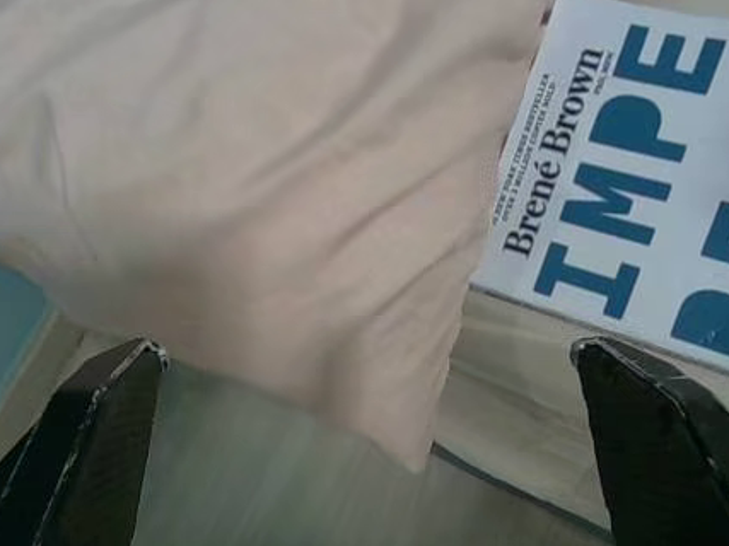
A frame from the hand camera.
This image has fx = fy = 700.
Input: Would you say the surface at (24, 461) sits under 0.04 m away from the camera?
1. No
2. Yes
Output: 1
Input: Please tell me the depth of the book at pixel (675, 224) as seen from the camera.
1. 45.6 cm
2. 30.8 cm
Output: 2
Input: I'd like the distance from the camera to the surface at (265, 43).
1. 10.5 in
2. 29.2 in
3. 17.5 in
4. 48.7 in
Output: 1
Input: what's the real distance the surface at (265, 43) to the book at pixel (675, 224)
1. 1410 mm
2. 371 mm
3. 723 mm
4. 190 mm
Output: 4
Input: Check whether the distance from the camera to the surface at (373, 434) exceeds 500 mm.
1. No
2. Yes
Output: 1
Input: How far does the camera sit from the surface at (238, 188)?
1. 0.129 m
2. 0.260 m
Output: 2
